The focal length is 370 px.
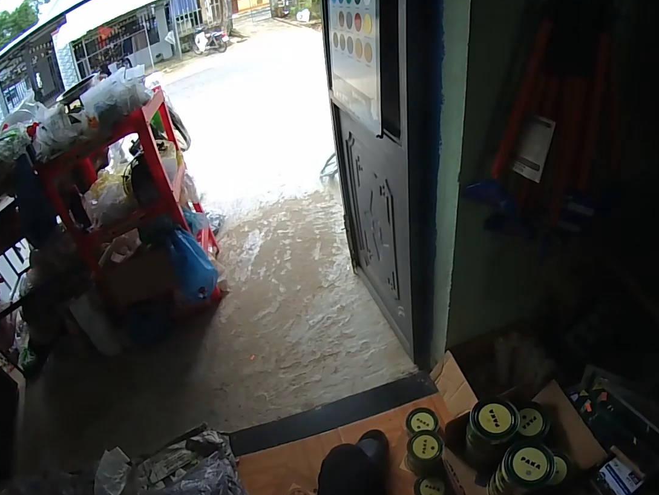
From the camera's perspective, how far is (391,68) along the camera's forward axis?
2.218ft

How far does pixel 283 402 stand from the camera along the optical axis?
1.260 meters

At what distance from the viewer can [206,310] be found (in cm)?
156.5

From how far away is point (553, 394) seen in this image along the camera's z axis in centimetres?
71.6

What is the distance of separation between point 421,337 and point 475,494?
0.527 metres

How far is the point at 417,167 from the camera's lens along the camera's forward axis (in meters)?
0.755

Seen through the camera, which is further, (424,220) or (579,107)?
(424,220)

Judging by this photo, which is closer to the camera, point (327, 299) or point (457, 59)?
point (457, 59)

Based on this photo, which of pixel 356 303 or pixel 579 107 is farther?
pixel 356 303

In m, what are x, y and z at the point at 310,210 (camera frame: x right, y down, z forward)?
(-0.111, -0.207, 2.119)

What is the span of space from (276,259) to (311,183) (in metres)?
0.695

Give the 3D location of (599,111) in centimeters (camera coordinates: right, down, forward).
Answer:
(42.2, -24.8, 46.8)

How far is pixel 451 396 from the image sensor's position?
955mm

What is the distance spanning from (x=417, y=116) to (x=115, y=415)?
1.708 metres

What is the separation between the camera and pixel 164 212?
4.474ft

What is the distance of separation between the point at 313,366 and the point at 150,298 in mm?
800

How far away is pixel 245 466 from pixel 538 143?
121.2 centimetres

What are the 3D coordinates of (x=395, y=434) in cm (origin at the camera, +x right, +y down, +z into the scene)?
(18.9, 58.3, 105.2)

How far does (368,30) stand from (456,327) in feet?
2.503

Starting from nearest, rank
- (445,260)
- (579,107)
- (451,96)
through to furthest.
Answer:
(579,107), (451,96), (445,260)

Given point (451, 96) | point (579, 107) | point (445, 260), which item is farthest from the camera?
point (445, 260)

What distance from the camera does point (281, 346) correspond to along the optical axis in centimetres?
145.1

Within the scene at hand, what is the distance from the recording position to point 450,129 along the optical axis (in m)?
0.612
